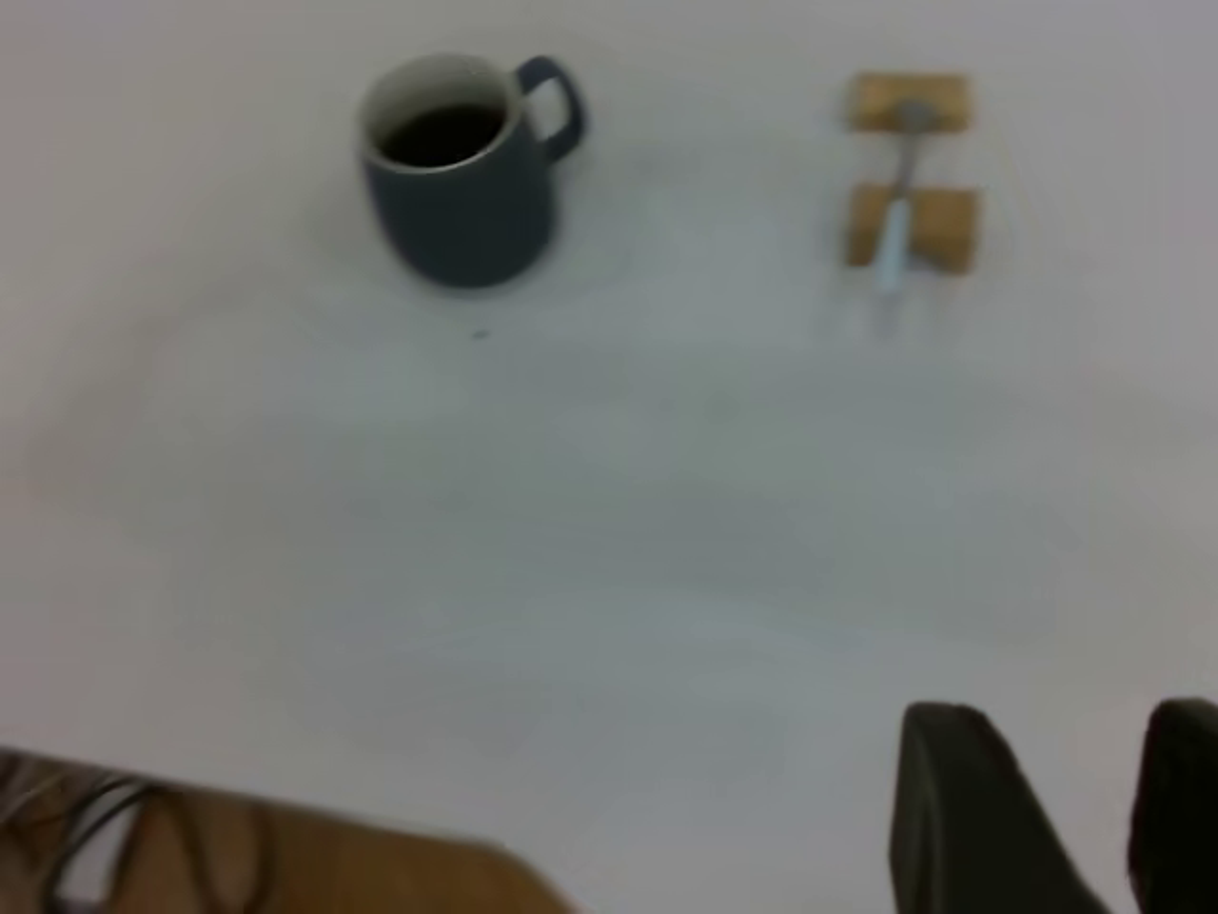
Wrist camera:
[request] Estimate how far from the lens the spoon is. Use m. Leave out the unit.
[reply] 0.572
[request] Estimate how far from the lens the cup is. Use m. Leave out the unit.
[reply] 0.538
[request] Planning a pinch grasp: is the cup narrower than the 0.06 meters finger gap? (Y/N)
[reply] N
